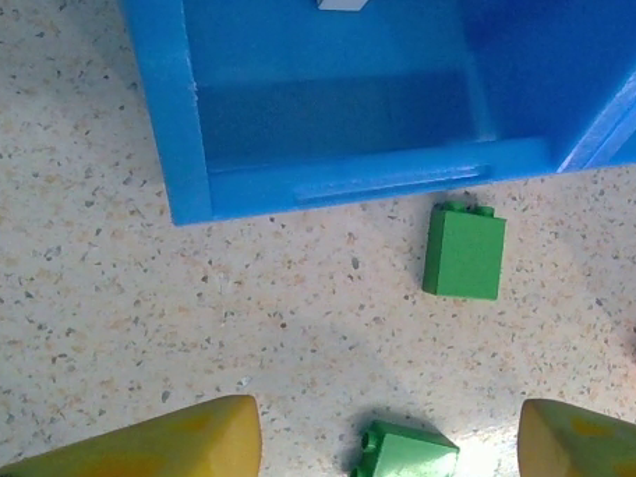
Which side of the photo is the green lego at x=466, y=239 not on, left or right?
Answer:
Left.
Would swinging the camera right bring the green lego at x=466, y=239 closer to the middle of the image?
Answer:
Yes.
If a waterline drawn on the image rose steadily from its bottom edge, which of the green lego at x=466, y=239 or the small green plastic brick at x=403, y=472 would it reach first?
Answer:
The small green plastic brick.
